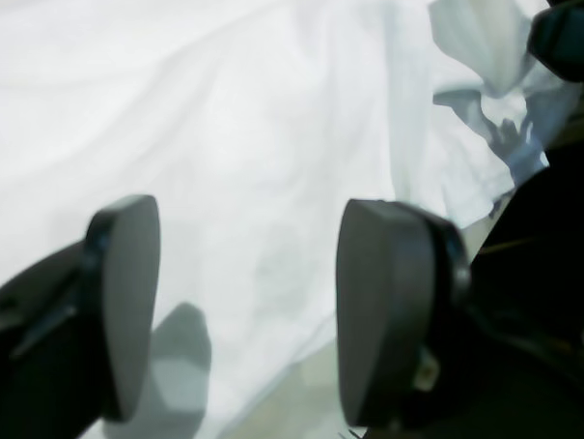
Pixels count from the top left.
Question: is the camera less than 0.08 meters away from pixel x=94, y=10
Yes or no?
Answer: No

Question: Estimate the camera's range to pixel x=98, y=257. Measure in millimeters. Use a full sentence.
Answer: In this image, the depth of pixel x=98, y=257 is roughly 84 millimeters.

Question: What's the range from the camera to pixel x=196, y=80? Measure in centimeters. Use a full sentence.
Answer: In camera coordinates, pixel x=196, y=80 has a depth of 19.7 centimeters.

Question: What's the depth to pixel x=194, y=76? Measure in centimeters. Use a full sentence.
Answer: Along the camera's viewing axis, pixel x=194, y=76 is 19.7 centimeters out.

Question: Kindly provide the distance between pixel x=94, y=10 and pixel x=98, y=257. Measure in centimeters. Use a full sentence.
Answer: Pixel x=94, y=10 and pixel x=98, y=257 sit about 12.5 centimeters from each other.

